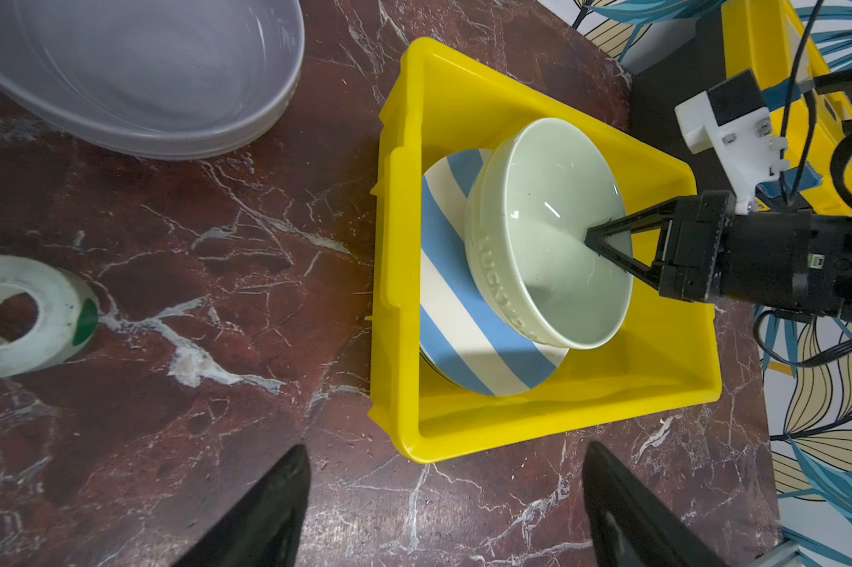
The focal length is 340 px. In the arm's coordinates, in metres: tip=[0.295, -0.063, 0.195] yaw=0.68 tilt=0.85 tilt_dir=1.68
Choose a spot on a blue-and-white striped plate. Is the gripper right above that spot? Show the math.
Blue-and-white striped plate: at (474, 349)
Spot straight below the gripper: (311, 390)
Gap right in the picture ≈ 0.115 m
Gap up in the picture ≈ 0.026 m
Picture right, in the arm's axes = (cos(yaw), sin(yaw)) = (cos(0.68), sin(0.68)) = (0.778, 0.629)
Picture up, in the arm's axes = (-sin(yaw), cos(yaw)) = (-0.629, 0.778)
Move = gap right × picture right + gap up × picture up = 0.115 × (0.778, 0.629) + 0.026 × (-0.629, 0.778) = (0.073, 0.093) m
New position = tip + move = (0.295, -0.063) + (0.073, 0.093) = (0.368, 0.030) m
Distance to move = √(0.073² + 0.093²) = 0.118 m
Lined up (within 0.02 m)? 0.118 ≥ 0.02, so no
